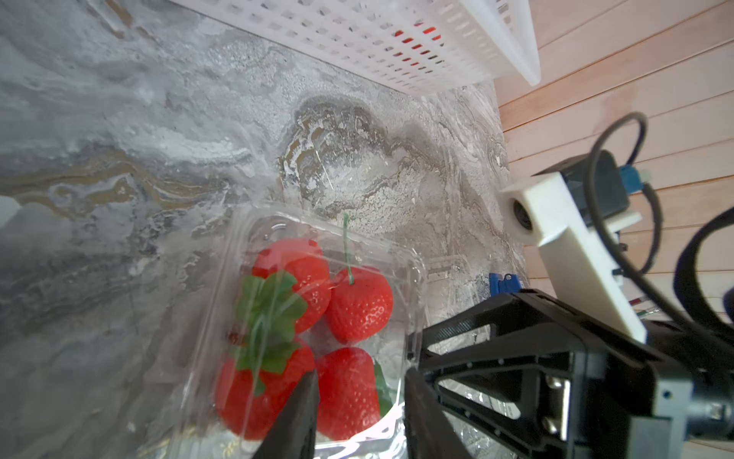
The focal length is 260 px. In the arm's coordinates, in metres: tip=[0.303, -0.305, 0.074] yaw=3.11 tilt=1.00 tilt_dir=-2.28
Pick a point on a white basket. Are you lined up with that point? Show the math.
White basket: at (424, 46)
Going straight down, the gripper lands at: (281, 357)
Gap right in the image ≈ 0.046 m
Gap up in the image ≈ 0.172 m
Image right, in the arm's axes = (cos(yaw), sin(yaw)) = (cos(3.11), sin(3.11)) = (-1.000, 0.032)
Image up, in the arm's axes = (-sin(yaw), cos(yaw)) = (-0.032, -1.000)
Move = gap right * image right + gap up * image up = 0.046 * (-1.000, 0.032) + 0.172 * (-0.032, -1.000) = (-0.052, -0.171) m
Target = tip + move = (0.303, -0.305) + (-0.052, -0.171) = (0.251, -0.476) m
Length of the move = sqrt((-0.052)^2 + (-0.171)^2) = 0.179 m
Lined up (within 0.02 m)? 0.179 >= 0.02, so no
